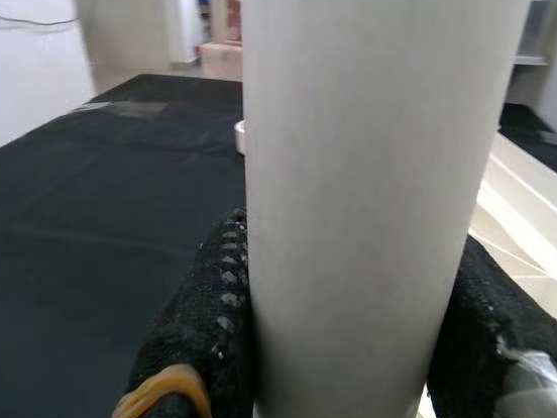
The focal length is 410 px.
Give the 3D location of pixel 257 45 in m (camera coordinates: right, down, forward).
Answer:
(-0.003, -0.022, 0.053)

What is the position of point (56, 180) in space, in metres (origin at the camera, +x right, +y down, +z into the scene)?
(-0.258, -0.034, 0.482)

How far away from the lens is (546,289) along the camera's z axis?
30.2cm

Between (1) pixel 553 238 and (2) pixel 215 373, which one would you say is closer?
(2) pixel 215 373

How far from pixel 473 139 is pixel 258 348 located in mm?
46

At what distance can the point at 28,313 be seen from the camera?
31.4 cm

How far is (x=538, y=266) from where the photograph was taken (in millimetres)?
327

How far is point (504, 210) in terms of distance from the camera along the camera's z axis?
1.301 ft

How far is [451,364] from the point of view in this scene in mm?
65

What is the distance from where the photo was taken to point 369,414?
6.7 centimetres

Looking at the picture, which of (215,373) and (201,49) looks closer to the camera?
(215,373)

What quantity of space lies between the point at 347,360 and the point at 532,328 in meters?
0.03

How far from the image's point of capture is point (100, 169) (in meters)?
0.50

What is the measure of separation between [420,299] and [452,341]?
14 mm

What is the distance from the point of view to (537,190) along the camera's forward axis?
1.354 ft

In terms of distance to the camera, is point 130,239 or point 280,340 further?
point 130,239

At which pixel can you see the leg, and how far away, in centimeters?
(372, 187), 5.1 centimeters
